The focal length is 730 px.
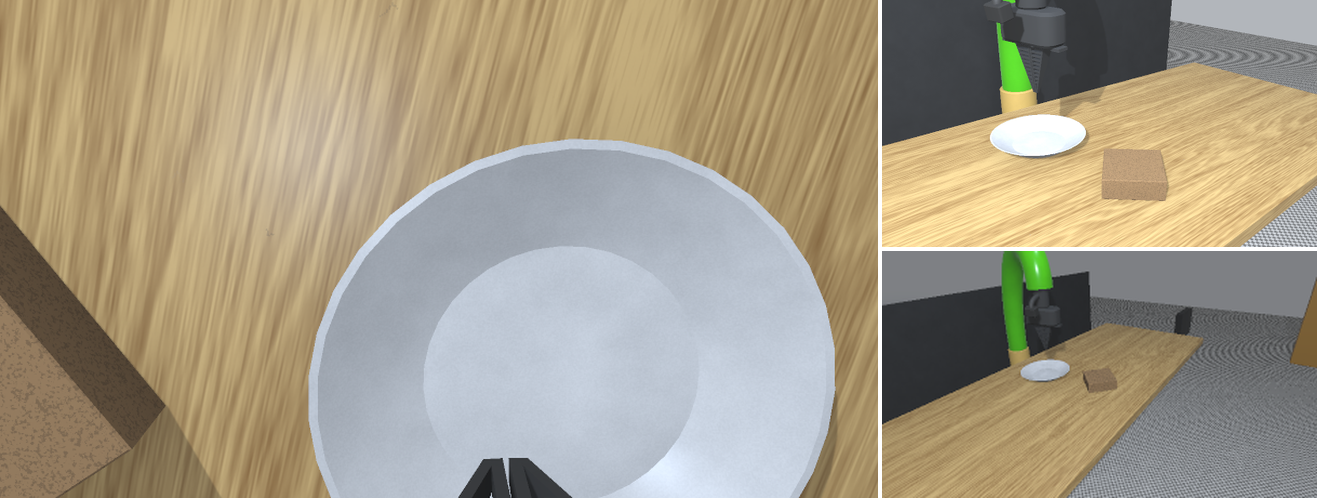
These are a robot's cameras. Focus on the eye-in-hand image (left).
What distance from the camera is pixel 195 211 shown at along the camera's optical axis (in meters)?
0.25

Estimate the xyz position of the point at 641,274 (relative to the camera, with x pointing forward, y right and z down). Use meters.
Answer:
(0.255, 0.071, 0.009)

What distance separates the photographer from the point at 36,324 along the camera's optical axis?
0.23 metres

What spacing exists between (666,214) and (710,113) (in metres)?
0.04

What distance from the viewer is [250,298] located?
0.845ft

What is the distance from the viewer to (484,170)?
0.740 ft

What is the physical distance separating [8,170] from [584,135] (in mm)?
195

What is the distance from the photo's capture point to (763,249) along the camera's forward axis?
0.24m

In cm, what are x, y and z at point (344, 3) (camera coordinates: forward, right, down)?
(23.6, -3.1, -7.9)

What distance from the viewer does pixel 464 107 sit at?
24.5cm

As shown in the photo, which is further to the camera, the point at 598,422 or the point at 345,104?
the point at 598,422

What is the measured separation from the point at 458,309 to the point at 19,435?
14.7cm

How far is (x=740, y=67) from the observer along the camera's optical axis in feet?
0.80

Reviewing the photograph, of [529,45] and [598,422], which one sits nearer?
[529,45]

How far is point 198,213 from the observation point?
250 mm

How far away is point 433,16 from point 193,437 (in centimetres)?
17.4

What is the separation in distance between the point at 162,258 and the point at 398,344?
8.8 centimetres

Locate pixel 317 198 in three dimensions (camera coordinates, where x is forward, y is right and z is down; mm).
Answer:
(250, -42, -17)

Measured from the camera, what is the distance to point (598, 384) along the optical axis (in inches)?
10.40

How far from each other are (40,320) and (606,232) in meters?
0.19
